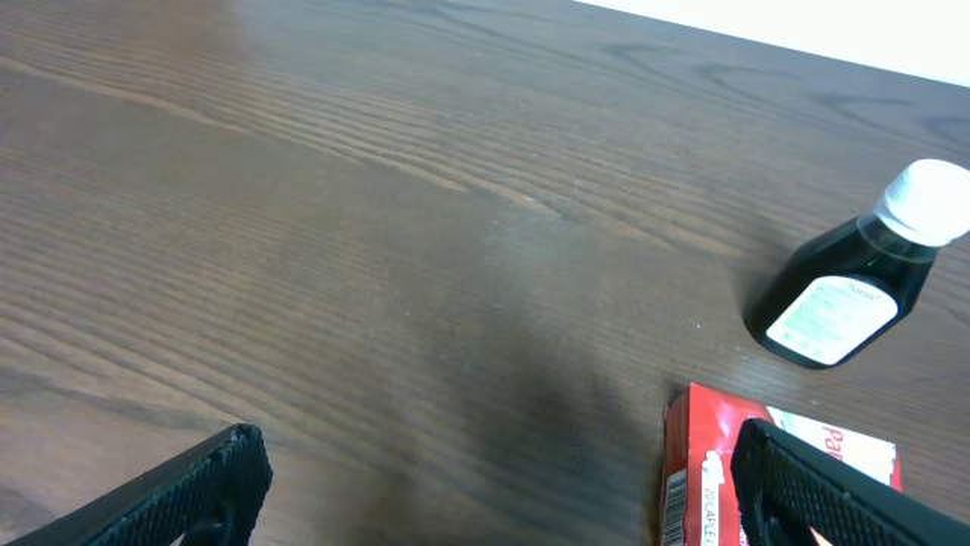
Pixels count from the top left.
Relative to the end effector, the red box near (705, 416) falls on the right.
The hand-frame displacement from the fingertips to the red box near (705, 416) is 9.2 cm right, 7.2 cm down and 8.7 cm forward.
